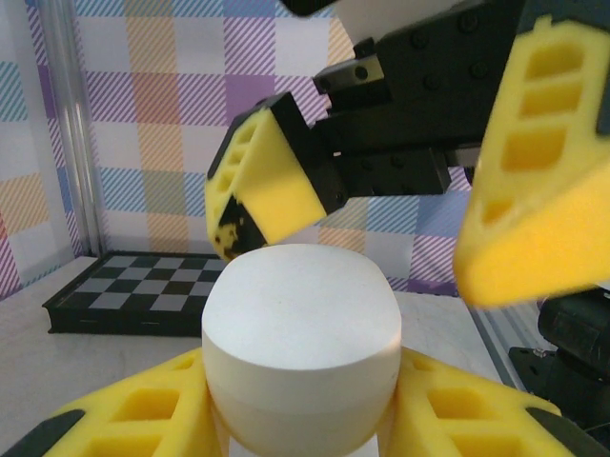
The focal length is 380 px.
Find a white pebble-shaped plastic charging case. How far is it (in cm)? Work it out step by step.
Pixel: (301, 318)
Edges: (203, 350), (399, 350)
Size in the image = 399 - 203 = 196 px
Real size ≈ 3.5 cm
Distance = focal length × real size / size in the image = 380 × 3.5 / 196 = 6.8 cm
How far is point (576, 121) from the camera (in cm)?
7.0
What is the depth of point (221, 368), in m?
0.063
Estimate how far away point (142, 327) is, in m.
0.485
